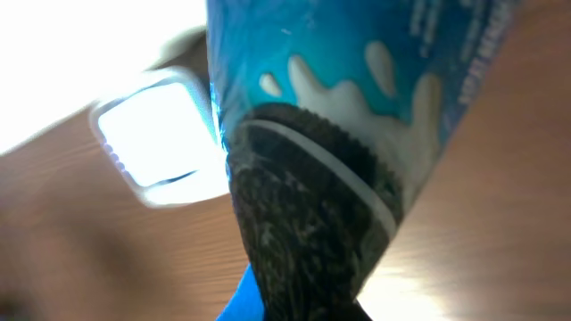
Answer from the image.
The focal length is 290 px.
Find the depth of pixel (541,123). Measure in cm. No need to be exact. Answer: 21 cm
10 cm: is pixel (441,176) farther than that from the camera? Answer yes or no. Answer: yes
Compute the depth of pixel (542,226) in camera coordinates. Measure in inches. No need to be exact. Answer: 9 in
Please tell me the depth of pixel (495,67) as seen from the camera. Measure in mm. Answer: 221 mm
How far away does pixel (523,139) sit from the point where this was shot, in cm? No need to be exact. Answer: 22 cm
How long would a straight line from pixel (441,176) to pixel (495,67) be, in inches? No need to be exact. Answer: 4 in
